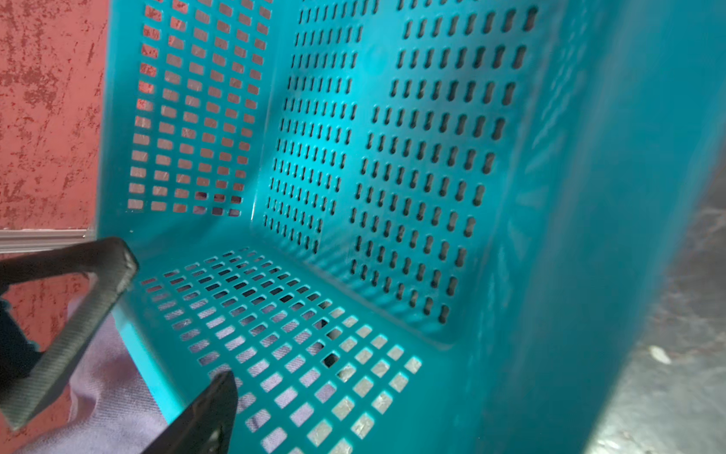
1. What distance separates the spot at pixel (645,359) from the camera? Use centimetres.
Looking through the camera, the spot at pixel (645,359) is about 11.4 cm away.
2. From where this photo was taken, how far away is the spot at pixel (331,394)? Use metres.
In this image, the depth of the spot at pixel (331,394) is roughly 0.134 m.
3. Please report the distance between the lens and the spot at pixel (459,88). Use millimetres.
In camera coordinates, the spot at pixel (459,88) has a depth of 155 mm.
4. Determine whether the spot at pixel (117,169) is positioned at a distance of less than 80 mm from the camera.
Nope.
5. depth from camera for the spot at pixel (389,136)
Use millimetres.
The range from the camera to the spot at pixel (389,136) is 180 mm.
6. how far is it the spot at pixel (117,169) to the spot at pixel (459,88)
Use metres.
The real-world distance between the spot at pixel (117,169) and the spot at pixel (459,88) is approximately 0.214 m.
